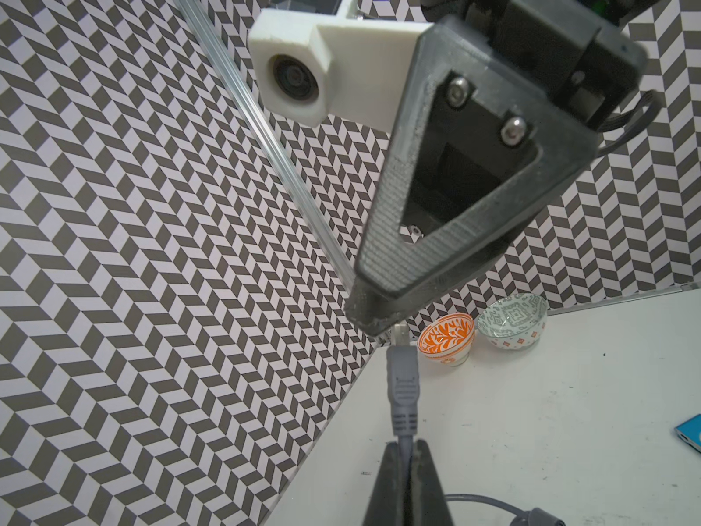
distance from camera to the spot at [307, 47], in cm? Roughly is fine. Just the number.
13
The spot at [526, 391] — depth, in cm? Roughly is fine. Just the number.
38
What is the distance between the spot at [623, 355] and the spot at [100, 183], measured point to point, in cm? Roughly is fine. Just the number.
74
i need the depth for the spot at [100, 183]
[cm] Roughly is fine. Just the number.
47
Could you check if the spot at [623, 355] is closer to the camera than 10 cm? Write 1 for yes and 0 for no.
0
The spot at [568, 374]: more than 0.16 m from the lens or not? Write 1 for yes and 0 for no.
1
